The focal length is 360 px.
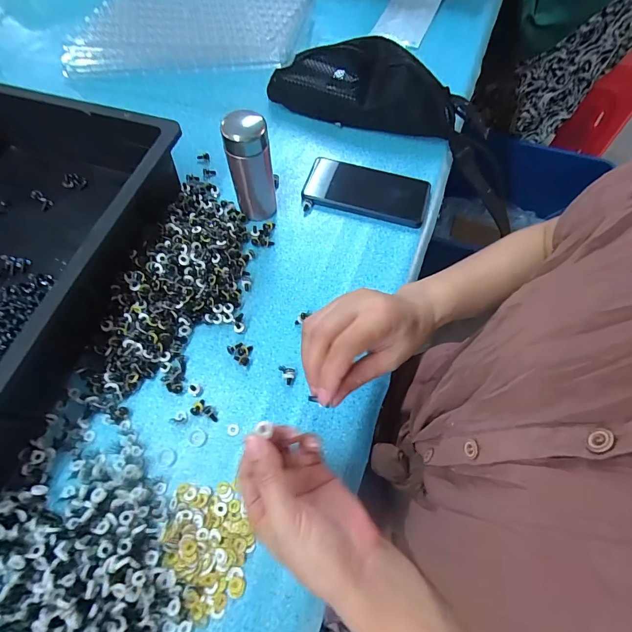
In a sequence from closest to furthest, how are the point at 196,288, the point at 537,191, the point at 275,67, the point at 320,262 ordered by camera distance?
the point at 196,288 → the point at 320,262 → the point at 275,67 → the point at 537,191

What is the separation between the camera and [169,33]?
559 millimetres

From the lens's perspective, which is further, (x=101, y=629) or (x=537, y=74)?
(x=537, y=74)

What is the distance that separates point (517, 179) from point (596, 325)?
4.603 feet

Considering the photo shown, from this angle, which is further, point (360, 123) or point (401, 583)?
point (360, 123)

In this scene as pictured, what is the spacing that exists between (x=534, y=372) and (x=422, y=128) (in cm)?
47.9

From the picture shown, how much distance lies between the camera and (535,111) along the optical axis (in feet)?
3.977

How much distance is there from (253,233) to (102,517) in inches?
13.30

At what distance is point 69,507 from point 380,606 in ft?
0.930

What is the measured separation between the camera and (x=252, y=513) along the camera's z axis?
260 mm

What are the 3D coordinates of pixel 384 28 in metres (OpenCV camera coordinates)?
(0.131, -0.553, 0.697)

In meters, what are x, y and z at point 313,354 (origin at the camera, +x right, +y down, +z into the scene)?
(-0.002, 0.029, 0.268)

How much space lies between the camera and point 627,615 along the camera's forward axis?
5.88 inches

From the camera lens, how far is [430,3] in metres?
0.738

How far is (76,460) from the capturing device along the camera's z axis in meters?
0.352

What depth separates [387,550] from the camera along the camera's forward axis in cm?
25.4

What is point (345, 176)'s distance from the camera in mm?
507

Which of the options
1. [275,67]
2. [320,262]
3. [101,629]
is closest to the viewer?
[101,629]

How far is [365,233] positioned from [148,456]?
361 millimetres

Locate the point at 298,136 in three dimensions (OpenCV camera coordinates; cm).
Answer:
(-2.7, -27.6, 55.7)

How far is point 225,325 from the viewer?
0.417 m

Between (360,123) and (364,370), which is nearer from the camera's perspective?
(364,370)

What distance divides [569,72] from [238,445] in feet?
4.610
